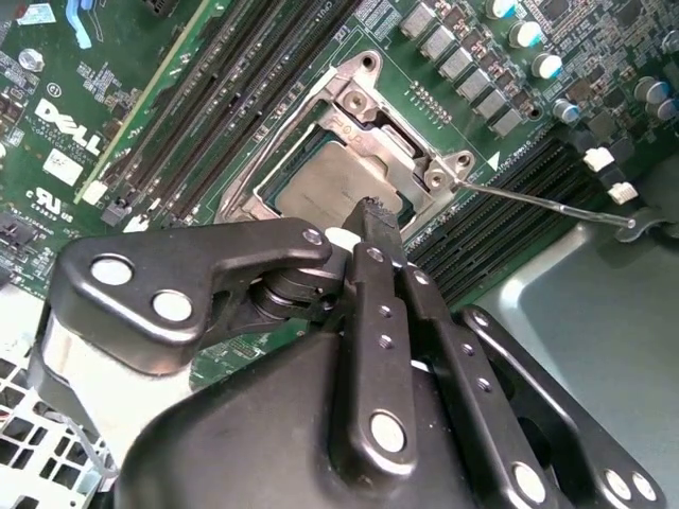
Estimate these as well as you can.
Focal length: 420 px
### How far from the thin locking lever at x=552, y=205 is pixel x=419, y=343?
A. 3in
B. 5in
A.

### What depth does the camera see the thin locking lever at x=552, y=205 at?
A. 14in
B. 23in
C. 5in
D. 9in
C.

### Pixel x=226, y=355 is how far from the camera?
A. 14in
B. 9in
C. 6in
B.

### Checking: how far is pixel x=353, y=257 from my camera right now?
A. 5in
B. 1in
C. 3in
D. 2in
A.

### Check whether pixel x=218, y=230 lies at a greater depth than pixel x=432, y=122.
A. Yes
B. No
B.

